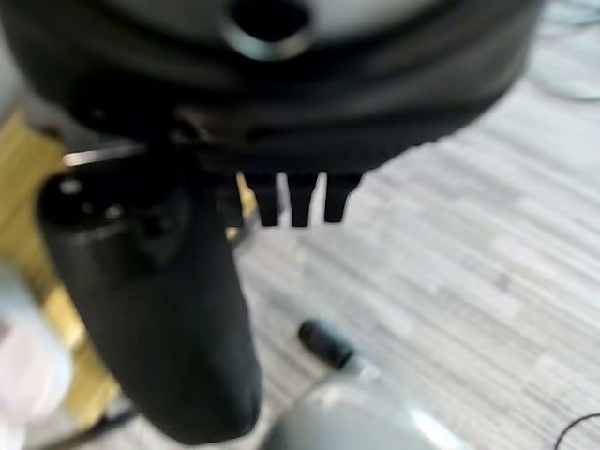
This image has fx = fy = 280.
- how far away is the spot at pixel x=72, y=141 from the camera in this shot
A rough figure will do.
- About 6 centimetres.
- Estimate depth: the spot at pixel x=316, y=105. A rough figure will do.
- Somewhere near 5 centimetres.
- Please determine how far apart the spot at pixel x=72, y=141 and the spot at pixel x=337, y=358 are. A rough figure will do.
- 53 centimetres or so.
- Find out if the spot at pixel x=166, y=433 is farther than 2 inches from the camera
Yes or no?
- yes
